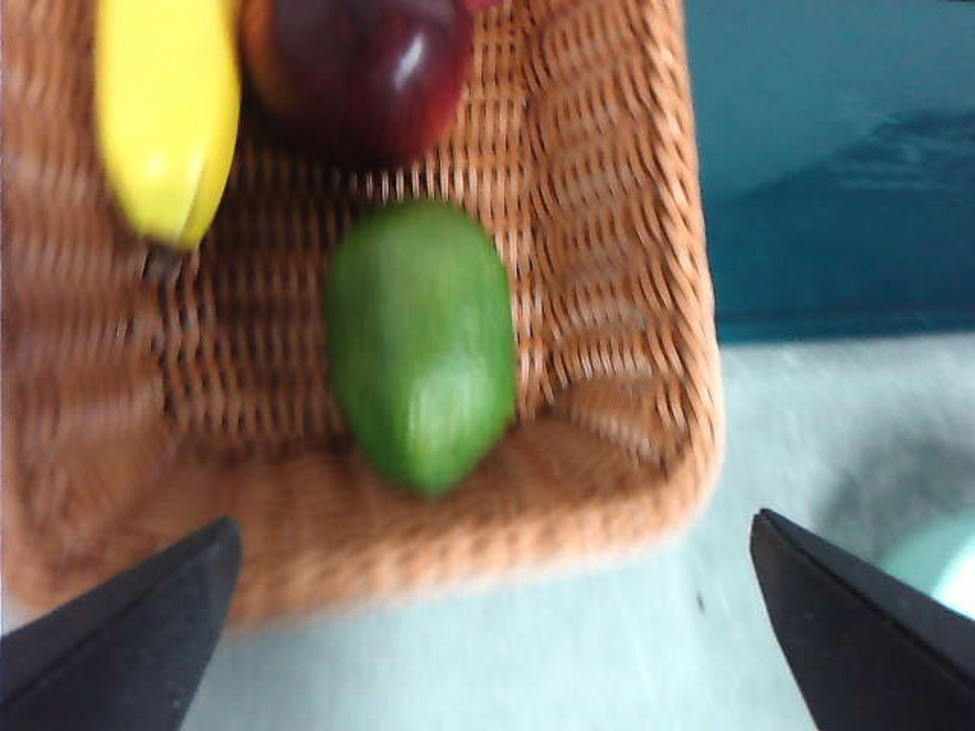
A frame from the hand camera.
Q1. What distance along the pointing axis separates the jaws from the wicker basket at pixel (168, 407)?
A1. 9.8 cm

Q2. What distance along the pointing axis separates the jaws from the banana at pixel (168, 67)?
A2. 9.7 cm

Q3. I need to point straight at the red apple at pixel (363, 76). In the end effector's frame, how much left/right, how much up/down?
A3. left: 3.7 cm, then up: 7.8 cm

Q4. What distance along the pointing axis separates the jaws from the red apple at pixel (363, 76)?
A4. 9.4 cm

